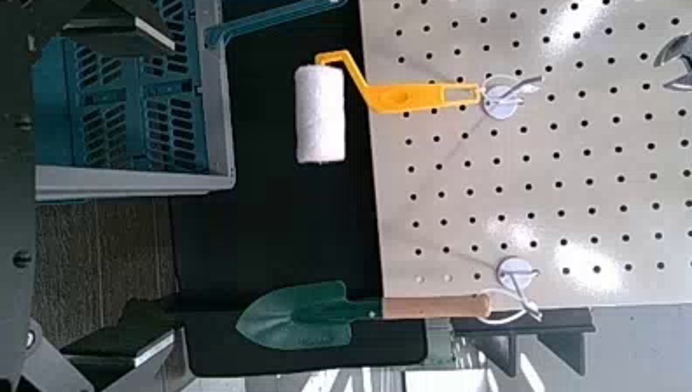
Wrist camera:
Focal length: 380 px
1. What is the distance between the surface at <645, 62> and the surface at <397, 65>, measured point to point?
0.239 m
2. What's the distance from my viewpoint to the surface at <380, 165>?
0.402 m
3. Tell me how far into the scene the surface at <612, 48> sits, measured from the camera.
0.356 m
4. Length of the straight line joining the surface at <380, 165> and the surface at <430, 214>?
0.074 m
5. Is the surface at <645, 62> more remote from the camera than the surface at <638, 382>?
nope
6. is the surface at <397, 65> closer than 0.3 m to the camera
nope
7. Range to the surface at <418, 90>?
0.310 m
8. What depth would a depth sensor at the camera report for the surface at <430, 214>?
0.393 m
